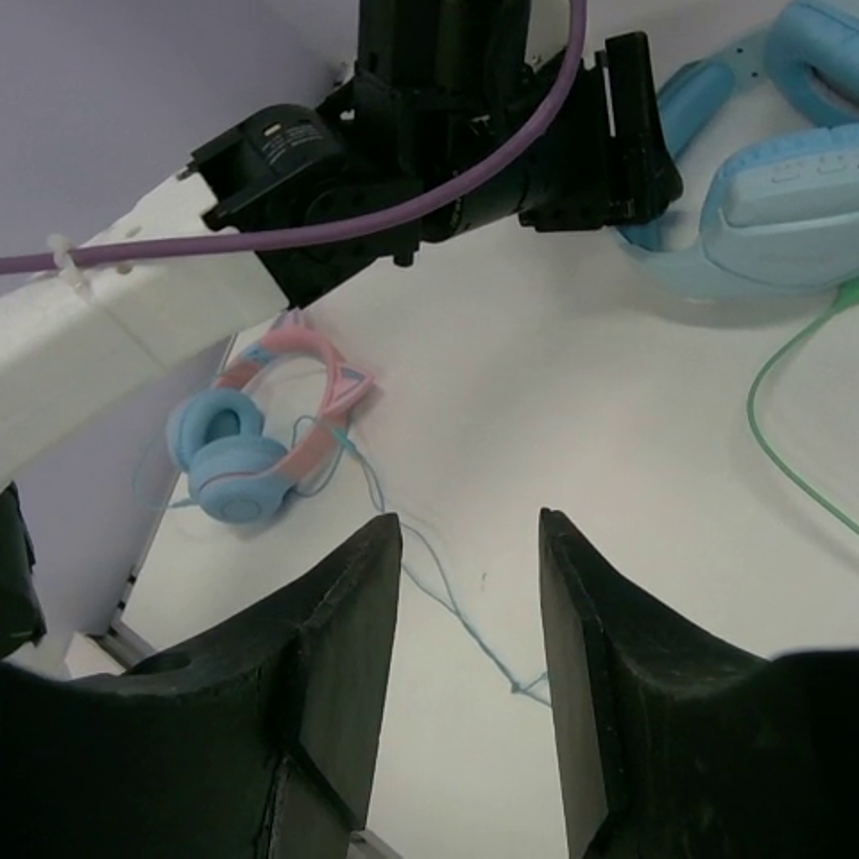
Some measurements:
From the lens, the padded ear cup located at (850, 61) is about 36 cm away.
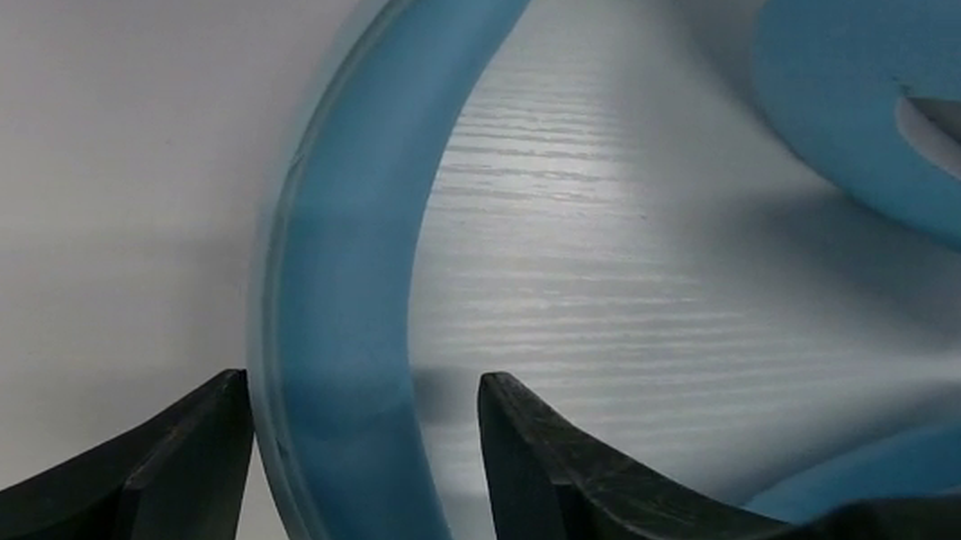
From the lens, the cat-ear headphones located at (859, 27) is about 11 cm away.
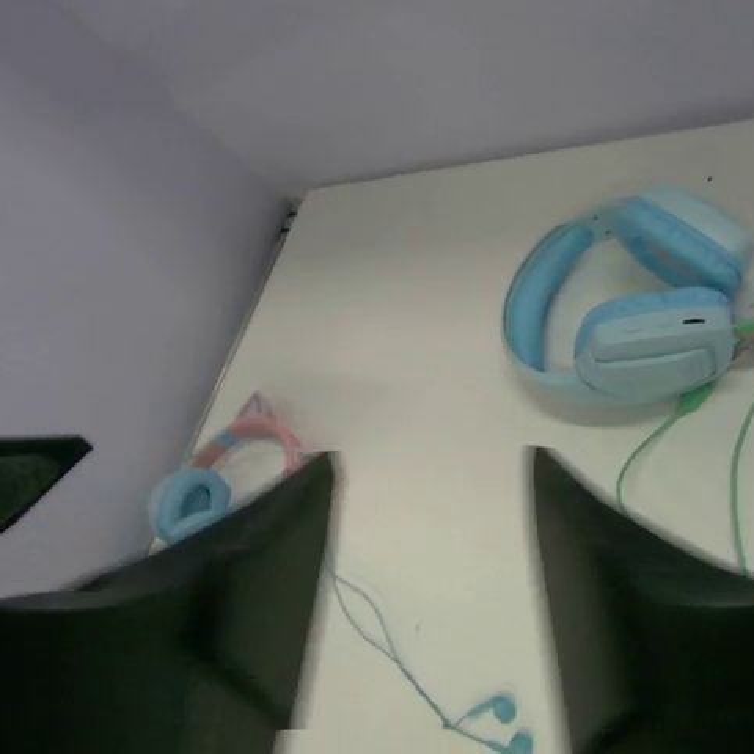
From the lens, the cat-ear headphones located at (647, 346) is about 42 cm away.
